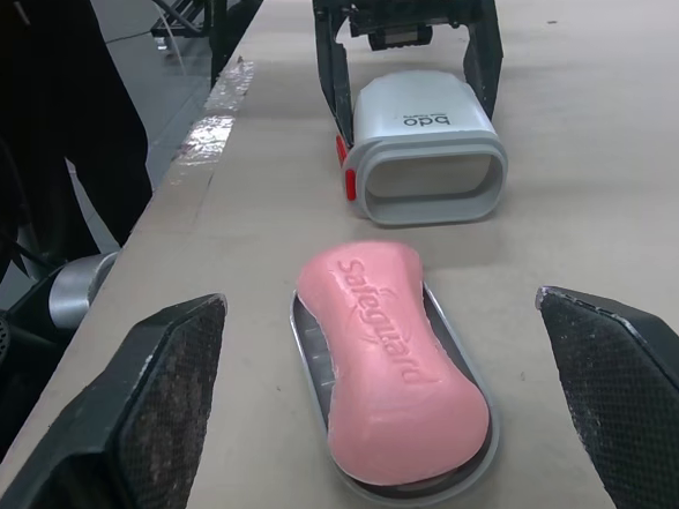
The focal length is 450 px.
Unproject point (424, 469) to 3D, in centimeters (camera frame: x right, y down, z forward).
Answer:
(2.3, 5.9, 12.3)

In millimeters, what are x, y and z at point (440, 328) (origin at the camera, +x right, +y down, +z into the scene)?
(38, 28, 169)

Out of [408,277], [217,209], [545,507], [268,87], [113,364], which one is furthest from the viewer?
[268,87]

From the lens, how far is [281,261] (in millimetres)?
204

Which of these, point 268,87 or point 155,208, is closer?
point 155,208

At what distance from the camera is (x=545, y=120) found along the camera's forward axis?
0.866 feet

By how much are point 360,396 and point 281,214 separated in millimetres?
119

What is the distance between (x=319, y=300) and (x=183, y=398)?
0.290 ft

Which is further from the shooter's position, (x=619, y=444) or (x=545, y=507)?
(x=545, y=507)

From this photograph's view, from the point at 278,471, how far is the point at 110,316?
0.101 m

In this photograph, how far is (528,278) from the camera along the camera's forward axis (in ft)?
0.609

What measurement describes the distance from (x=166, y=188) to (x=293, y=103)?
0.343ft

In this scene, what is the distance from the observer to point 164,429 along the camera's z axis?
0.218ft

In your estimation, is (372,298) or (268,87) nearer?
(372,298)

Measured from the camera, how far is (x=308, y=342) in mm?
173

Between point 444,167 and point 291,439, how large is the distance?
0.427 feet

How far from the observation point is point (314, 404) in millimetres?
154

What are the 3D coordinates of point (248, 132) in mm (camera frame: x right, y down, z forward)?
(-56, -75, 281)

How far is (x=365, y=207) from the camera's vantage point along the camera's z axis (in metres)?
0.214

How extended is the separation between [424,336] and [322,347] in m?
0.045

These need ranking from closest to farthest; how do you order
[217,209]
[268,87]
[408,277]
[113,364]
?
[113,364] < [408,277] < [217,209] < [268,87]

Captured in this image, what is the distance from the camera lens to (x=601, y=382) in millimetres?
77

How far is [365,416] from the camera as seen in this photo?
126 mm
